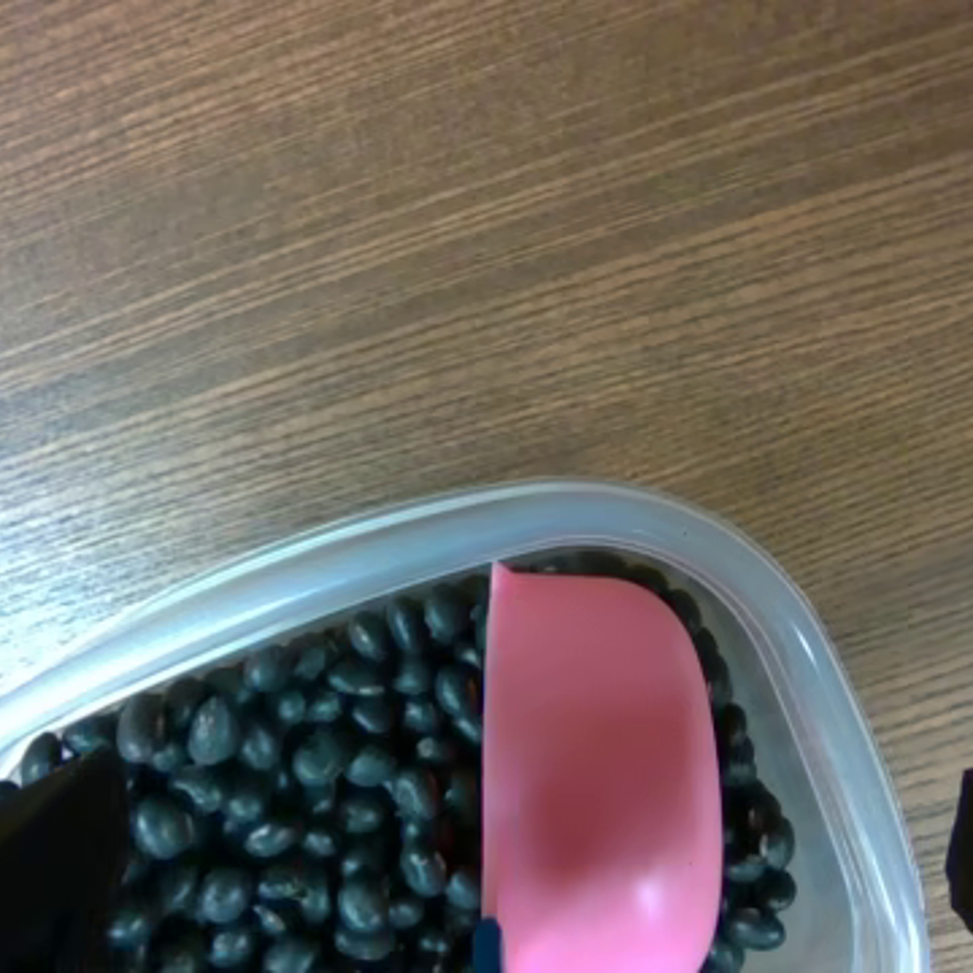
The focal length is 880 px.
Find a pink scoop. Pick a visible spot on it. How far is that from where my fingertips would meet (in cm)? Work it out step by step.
Where the fingertips would meet: at (551, 806), depth ≈ 9.5 cm
Pink scoop: at (601, 758), depth ≈ 13.2 cm
Ahead = object depth − fingertip depth = 13.2 − 9.5 = 3.7 cm
Right of the fingertips ≈ 0.7 cm
Down from the fingertips ≈ 0.6 cm
Total distance = √(ahead² + right² + down²) = √(3.7² + 0.7² + 0.6²) = 3.8 cm
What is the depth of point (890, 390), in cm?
20.3
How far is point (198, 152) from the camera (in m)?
0.213
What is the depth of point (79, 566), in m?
0.216
